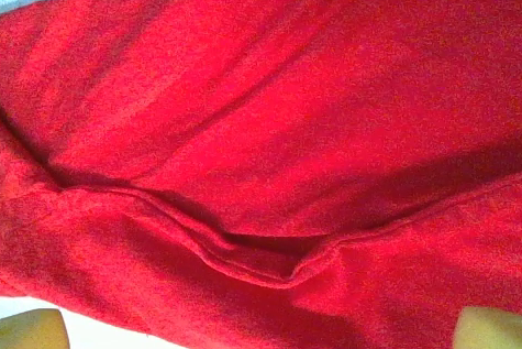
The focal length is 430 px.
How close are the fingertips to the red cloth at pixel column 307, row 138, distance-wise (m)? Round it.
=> 0.11
